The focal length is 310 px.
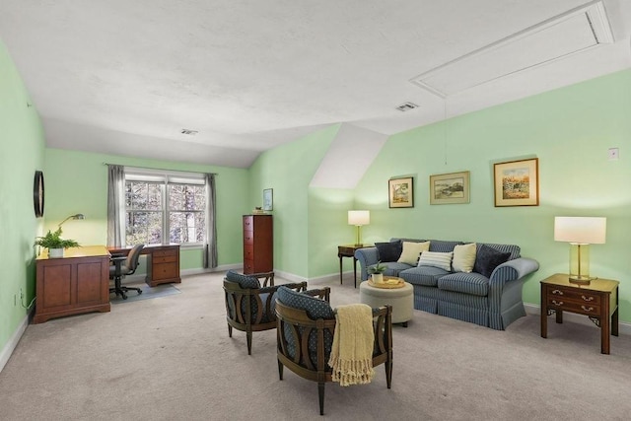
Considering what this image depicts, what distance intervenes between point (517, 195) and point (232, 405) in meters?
4.15

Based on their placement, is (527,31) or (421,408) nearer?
(421,408)

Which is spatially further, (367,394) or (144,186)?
(144,186)

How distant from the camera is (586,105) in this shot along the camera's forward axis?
11.8ft

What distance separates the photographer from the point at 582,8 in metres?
2.30

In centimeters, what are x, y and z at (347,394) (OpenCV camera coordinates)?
(24, 137, 228)

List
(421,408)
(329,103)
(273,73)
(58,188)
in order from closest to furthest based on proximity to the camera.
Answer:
(421,408) → (273,73) → (329,103) → (58,188)

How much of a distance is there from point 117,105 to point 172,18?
246 centimetres

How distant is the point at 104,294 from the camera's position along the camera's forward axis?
4289 mm

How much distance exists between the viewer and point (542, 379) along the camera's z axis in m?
2.46

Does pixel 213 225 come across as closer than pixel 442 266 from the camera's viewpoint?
No

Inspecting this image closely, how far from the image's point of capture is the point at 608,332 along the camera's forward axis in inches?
112

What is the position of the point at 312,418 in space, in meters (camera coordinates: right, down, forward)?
(-0.02, 1.37, 2.02)

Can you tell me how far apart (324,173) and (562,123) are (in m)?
3.53

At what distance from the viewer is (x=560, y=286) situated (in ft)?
10.3

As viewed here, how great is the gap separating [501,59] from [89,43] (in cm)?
383

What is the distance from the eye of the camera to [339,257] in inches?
237

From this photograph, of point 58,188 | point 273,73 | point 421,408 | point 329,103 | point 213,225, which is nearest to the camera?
point 421,408

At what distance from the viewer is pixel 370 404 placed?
7.07 feet

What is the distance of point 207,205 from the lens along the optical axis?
708 centimetres

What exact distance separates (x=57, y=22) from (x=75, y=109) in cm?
243

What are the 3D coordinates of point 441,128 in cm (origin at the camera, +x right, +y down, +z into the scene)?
(206, -134, 504)

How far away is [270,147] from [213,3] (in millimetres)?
4592
